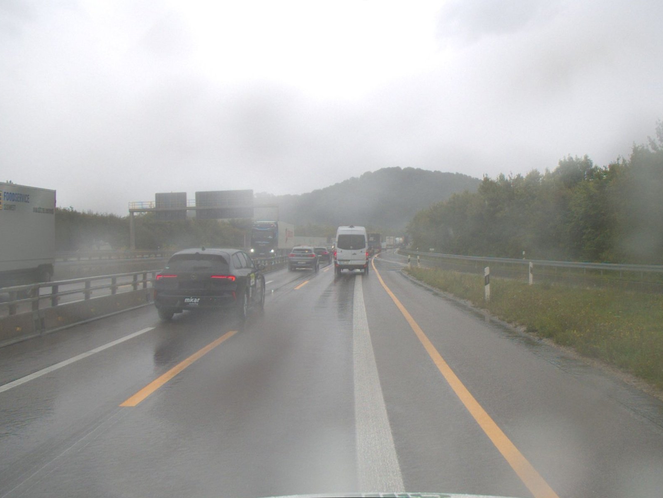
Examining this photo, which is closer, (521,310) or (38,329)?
(38,329)

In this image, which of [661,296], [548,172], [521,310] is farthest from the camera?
[548,172]

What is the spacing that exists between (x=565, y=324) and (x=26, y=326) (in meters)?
9.00

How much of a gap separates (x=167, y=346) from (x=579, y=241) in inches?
1576

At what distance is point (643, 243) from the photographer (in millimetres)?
39621

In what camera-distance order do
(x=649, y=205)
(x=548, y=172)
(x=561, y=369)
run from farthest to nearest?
(x=548, y=172) > (x=649, y=205) > (x=561, y=369)

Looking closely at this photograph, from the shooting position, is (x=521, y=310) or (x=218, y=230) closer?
(x=218, y=230)

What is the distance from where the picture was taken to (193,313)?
498 inches

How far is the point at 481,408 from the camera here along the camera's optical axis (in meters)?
6.47

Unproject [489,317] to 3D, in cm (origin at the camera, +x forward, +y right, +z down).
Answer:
(1840, 440, 182)

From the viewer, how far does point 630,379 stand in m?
8.11

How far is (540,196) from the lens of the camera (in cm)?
5330

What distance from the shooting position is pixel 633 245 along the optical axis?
38976mm

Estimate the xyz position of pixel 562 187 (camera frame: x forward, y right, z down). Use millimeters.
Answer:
(61591, 21537, -5465)

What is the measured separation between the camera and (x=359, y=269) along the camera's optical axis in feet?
123

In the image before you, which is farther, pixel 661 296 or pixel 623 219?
pixel 623 219

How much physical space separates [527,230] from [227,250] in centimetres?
4834

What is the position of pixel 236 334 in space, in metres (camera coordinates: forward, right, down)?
(11.83, -1.66, 1.42)

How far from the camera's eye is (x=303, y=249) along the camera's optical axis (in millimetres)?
42282

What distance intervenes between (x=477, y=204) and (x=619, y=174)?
88.3ft

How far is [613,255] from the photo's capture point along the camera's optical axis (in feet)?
134

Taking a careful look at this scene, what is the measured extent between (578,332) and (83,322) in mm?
9205

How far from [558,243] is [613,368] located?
4345cm
